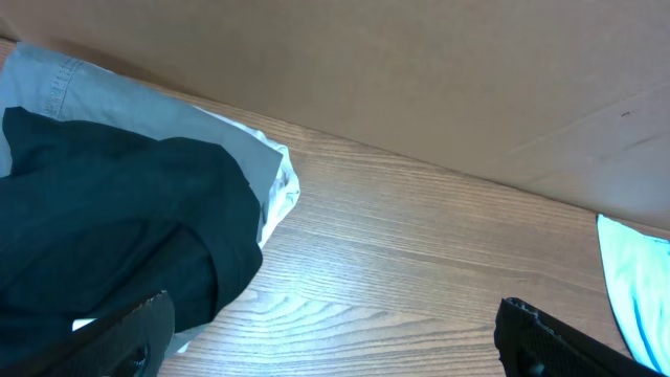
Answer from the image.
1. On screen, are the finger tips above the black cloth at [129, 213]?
no
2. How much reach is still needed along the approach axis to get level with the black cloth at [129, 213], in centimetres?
17.7
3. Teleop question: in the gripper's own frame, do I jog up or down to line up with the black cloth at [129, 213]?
down
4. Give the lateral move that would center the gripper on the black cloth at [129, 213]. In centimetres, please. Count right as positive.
-17.5
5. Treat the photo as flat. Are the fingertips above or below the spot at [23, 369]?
above
